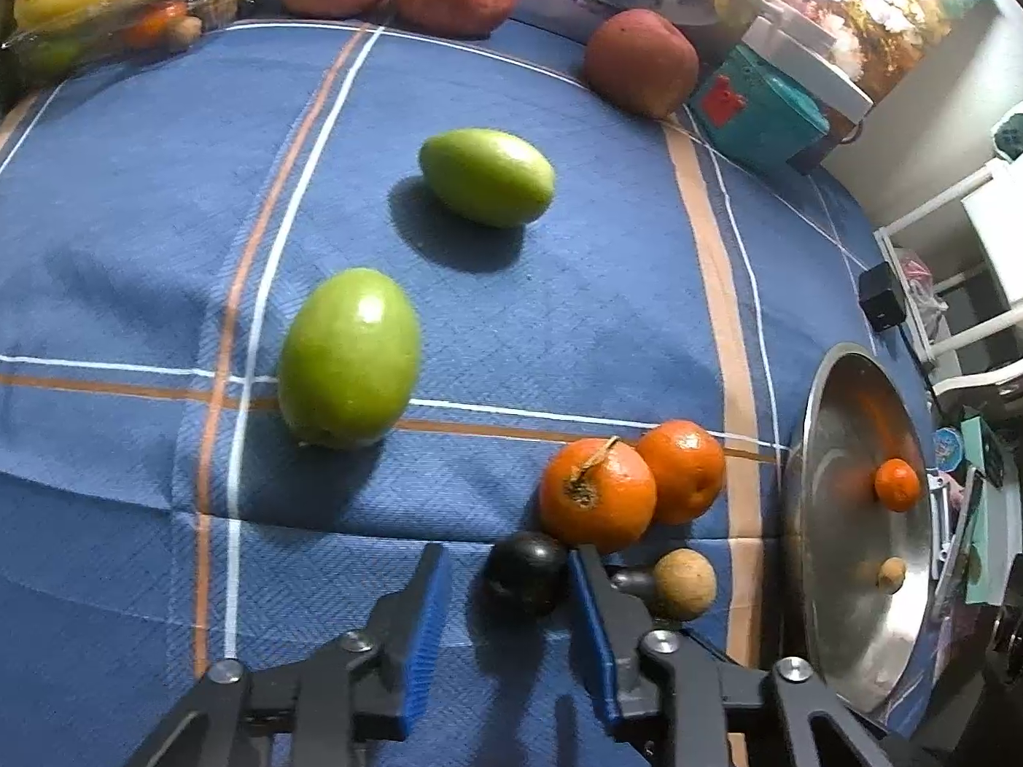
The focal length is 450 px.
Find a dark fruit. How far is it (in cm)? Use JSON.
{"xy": [523, 574], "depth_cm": 11.7}
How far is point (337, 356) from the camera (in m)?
0.099
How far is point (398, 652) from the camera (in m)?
0.075
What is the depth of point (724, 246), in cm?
21.7
